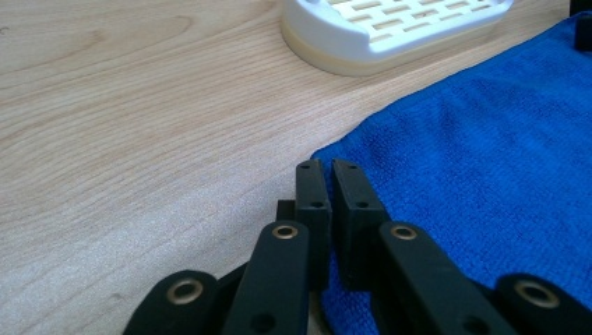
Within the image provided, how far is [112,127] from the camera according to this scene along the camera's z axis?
0.115 meters

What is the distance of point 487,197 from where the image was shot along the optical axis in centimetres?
12.8

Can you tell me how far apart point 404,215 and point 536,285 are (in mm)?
44

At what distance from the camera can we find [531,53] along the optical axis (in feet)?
0.641

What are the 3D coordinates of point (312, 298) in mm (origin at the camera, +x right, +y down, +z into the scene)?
(4, 36, 84)

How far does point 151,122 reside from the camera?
11.9cm

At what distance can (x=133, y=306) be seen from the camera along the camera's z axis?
3.40 inches

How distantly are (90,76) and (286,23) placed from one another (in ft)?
0.301

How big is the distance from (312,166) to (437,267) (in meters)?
0.049

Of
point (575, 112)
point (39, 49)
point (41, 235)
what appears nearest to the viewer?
point (41, 235)

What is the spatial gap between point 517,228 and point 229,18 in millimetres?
169

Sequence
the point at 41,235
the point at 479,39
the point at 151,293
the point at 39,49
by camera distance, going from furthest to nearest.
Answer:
1. the point at 479,39
2. the point at 39,49
3. the point at 41,235
4. the point at 151,293

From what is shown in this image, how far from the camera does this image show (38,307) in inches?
3.24

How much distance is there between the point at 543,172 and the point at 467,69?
7.0 centimetres

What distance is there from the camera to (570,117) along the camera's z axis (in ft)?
0.537

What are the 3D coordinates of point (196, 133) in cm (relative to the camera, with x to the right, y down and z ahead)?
(-4.0, -1.4, 12.1)

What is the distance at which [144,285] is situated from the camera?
3.54 inches

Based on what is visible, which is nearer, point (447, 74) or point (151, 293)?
point (151, 293)

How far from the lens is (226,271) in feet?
0.316

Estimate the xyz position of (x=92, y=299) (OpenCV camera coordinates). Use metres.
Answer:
(-0.058, 0.037, 0.085)

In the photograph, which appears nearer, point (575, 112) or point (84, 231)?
point (84, 231)

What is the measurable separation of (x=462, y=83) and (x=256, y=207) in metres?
0.133

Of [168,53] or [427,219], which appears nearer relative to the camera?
[427,219]
